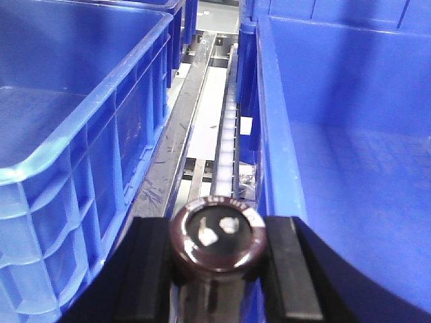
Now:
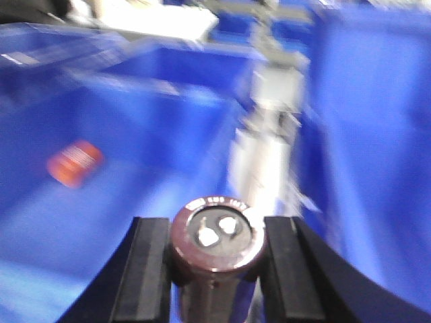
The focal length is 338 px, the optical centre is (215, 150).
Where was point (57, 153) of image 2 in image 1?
out of view
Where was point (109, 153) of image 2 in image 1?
[24, 78]
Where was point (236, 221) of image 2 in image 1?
moved
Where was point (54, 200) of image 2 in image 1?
out of view
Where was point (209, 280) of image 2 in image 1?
moved
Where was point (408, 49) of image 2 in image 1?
out of view
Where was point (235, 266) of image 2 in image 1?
moved
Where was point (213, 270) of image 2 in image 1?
moved
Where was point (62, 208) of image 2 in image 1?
out of view
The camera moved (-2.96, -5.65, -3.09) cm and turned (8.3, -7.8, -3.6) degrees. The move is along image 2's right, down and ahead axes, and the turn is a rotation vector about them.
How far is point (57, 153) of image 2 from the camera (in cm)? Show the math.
Same point in image 1: out of view, so can't triangulate
Estimated depth ≈ 58.6 cm
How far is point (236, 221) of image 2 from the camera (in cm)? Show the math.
Same point in image 1: it moved, so can't triangulate
Estimated depth ≈ 10.5 cm
